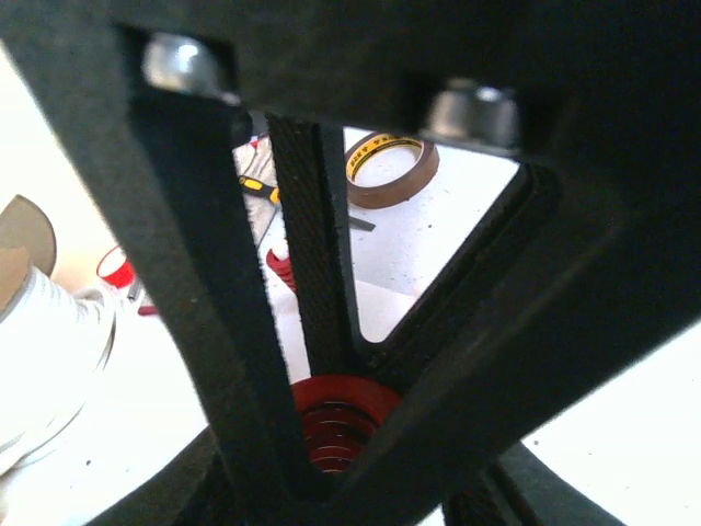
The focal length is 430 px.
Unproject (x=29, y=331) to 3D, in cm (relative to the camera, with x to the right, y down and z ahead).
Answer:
(-27.4, 5.2, 35.1)

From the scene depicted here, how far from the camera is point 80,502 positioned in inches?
13.01

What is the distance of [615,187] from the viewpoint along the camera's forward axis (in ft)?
0.111

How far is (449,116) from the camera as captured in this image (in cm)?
3.5

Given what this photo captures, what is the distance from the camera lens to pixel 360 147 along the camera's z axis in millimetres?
443

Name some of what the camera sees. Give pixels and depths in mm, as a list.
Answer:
- spring (334,421): 82 mm

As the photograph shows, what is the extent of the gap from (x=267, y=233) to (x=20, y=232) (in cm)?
30.4

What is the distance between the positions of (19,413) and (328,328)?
396 mm

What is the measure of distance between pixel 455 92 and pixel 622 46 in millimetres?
12

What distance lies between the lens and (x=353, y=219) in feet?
1.326

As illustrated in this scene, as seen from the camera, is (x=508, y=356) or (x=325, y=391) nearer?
(x=508, y=356)

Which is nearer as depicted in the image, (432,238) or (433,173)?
(432,238)

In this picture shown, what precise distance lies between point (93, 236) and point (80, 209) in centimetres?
4.1

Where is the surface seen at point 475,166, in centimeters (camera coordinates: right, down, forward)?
(10.6, -9.1, 38.1)

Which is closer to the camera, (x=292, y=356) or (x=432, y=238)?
(x=292, y=356)

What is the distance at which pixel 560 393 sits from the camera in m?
0.039

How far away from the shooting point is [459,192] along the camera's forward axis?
1.213 feet

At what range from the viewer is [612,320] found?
36 millimetres
